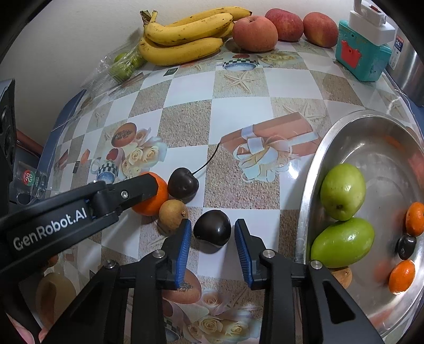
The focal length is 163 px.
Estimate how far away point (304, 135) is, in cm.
13.6
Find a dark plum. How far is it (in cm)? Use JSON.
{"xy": [212, 232], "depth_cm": 11.5}
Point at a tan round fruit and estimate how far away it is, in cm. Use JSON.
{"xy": [173, 214], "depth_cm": 12.6}
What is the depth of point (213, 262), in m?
0.13
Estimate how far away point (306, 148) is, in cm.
13.2
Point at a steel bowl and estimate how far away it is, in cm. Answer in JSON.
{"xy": [344, 132], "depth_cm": 9.9}
